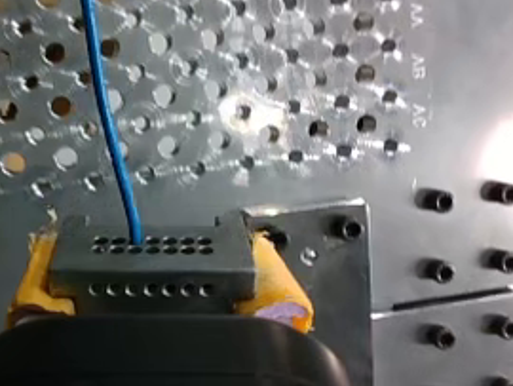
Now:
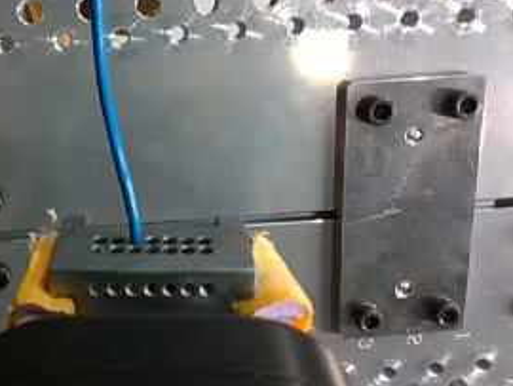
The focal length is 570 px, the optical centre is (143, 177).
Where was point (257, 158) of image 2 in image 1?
hidden
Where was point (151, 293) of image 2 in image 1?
moved
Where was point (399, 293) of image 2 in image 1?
out of view
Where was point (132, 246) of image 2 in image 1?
on the gripper
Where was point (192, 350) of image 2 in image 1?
on the gripper
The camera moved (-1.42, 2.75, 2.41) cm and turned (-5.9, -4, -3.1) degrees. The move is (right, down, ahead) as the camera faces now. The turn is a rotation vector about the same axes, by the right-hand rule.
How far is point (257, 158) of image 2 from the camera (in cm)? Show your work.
Match in image 1: hidden, so can't triangulate
Estimated depth ≈ 21.1 cm
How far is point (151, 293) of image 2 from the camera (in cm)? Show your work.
Match in image 1: it moved, so can't triangulate
Estimated depth ≈ 11.2 cm
